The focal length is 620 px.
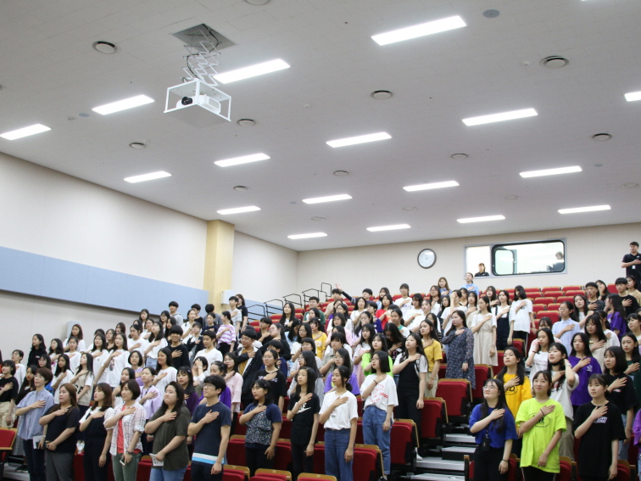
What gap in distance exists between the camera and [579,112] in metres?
9.48

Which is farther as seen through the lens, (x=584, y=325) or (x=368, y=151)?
(x=368, y=151)

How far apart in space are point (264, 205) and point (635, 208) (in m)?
8.77

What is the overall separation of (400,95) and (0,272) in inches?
318

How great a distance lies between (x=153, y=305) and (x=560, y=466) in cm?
1140

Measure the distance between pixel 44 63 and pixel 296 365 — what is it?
543 centimetres

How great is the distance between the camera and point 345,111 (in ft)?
32.2

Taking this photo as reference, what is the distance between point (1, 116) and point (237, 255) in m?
8.37

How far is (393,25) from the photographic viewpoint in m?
7.47

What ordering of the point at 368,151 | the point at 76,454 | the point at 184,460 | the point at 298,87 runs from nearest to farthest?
the point at 184,460 < the point at 76,454 < the point at 298,87 < the point at 368,151

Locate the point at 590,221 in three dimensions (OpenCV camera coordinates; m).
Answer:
(6.94, -0.48, 15.82)

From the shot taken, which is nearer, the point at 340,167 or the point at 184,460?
the point at 184,460

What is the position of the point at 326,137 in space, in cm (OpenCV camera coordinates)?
(10, -181, 1085)

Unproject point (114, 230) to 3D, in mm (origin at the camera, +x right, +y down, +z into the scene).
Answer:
(-4742, -231, 14311)

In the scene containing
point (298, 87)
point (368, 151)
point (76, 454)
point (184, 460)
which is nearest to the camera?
point (184, 460)

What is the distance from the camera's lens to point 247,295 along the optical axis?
1799 centimetres

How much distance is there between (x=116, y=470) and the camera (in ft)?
21.2

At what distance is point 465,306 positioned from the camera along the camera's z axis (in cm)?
994

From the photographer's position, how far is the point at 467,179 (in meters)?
12.8

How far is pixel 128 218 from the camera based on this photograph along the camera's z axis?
48.3 feet

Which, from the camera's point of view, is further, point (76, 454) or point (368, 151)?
point (368, 151)

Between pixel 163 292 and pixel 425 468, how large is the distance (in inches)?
383

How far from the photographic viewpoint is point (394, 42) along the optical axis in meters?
7.78
